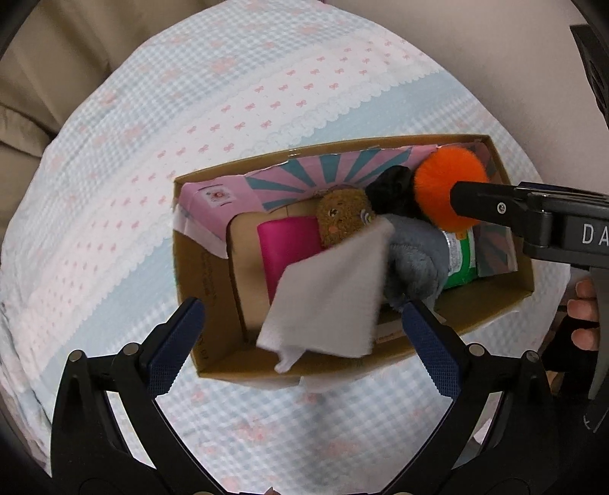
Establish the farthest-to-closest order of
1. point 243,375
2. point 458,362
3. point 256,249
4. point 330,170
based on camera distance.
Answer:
point 256,249
point 330,170
point 243,375
point 458,362

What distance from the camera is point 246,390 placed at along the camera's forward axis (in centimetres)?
22.7

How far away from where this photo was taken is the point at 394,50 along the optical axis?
31.0cm

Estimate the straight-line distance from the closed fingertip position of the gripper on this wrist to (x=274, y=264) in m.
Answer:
0.09

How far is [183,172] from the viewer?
0.28 metres

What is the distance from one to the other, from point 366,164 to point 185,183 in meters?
0.16

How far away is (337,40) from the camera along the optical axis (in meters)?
0.32

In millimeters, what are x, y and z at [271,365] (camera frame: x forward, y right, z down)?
(164, -26, 101)

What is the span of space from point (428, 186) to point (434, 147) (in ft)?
0.13

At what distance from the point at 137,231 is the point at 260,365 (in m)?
0.25

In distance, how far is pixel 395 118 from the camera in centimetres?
27.7

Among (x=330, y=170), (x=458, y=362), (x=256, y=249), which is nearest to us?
(x=458, y=362)

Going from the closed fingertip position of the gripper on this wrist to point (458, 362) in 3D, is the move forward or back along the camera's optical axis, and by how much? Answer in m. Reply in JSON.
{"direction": "back", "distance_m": 0.071}

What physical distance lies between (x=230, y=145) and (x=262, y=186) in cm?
11.2

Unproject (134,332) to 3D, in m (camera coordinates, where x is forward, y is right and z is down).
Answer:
(0.242, -0.235, 0.134)

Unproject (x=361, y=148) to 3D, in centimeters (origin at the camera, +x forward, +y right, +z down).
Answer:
(18.3, 4.8, -7.4)

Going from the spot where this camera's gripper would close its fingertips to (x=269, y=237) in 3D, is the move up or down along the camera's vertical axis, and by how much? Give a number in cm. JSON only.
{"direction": "up", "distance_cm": 3.4}

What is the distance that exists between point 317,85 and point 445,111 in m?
0.20

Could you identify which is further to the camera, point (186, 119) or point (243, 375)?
point (186, 119)

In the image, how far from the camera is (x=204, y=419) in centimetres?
21.7

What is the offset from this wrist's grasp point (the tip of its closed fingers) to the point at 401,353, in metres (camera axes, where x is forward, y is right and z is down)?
(0.009, 0.068, 0.047)

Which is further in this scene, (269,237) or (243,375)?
(269,237)

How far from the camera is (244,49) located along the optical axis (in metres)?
0.32

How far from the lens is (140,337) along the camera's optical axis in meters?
0.24

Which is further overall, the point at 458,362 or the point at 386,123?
the point at 386,123

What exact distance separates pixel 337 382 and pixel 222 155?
28.2 cm

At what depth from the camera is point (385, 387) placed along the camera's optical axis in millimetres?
217
